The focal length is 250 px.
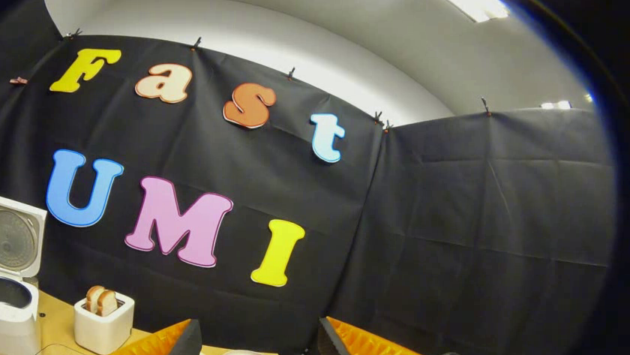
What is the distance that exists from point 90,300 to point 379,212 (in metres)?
1.17

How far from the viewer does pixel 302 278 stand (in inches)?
36.29

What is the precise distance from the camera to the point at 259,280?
828 millimetres

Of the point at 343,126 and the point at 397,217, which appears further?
the point at 343,126

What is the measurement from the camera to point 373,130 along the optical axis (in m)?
1.34

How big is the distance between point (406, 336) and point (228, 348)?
715mm

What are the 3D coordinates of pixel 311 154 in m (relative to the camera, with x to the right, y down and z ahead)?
(-0.013, -0.119, 1.085)

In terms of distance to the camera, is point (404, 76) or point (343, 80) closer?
point (343, 80)

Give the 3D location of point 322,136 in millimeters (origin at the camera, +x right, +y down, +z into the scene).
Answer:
(40, -223, 1135)

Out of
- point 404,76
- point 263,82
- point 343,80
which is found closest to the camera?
point 263,82

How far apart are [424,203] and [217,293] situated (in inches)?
36.46

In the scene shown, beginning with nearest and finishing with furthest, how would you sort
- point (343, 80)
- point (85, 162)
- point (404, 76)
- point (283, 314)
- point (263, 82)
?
point (85, 162) → point (283, 314) → point (263, 82) → point (343, 80) → point (404, 76)

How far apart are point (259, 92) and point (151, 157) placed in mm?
592

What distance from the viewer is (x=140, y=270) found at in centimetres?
62.5

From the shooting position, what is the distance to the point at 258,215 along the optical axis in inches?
34.92

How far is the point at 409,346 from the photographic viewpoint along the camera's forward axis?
59.4 cm

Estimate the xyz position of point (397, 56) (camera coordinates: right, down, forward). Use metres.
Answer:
(1.020, -1.583, 2.324)

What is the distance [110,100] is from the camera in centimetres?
68.3

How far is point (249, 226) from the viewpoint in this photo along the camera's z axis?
861 millimetres

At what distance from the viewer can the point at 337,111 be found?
4.077 ft

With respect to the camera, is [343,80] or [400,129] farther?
[343,80]

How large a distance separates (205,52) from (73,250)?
1.19m

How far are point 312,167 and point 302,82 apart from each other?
1.858ft
